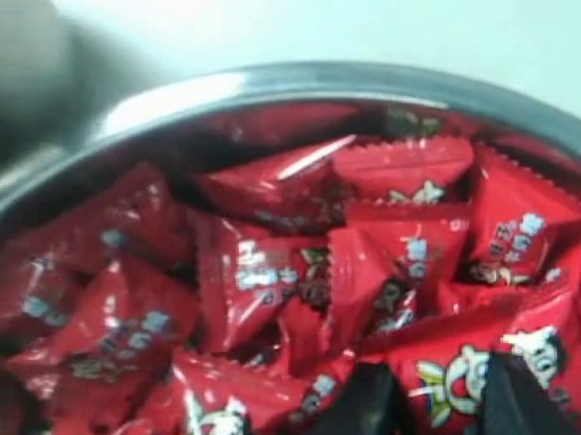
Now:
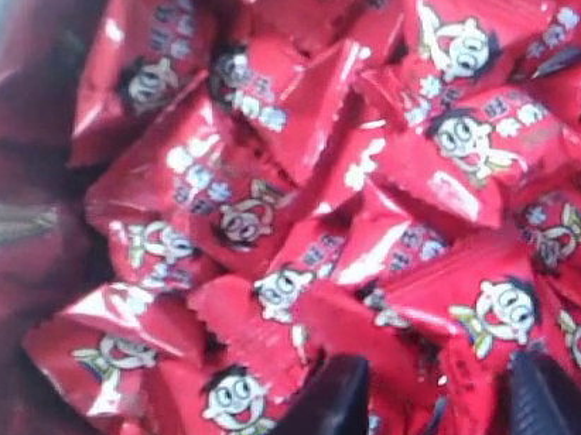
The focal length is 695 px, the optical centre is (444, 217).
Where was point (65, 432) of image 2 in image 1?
out of view
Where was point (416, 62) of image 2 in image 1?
out of view
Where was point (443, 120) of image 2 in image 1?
out of view
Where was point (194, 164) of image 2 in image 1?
out of view
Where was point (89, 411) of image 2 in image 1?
out of view
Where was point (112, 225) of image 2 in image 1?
out of view
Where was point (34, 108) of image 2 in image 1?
out of view
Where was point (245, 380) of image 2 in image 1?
out of view
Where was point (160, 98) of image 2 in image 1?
out of view
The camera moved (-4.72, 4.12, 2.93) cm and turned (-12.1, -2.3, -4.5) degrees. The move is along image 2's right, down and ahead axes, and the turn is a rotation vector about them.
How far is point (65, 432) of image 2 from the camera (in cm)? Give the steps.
Same point in image 1: out of view, so can't triangulate
Depth ≈ 13.8 cm
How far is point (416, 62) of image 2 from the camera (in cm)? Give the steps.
Same point in image 1: out of view, so can't triangulate
Depth ≈ 12.9 cm
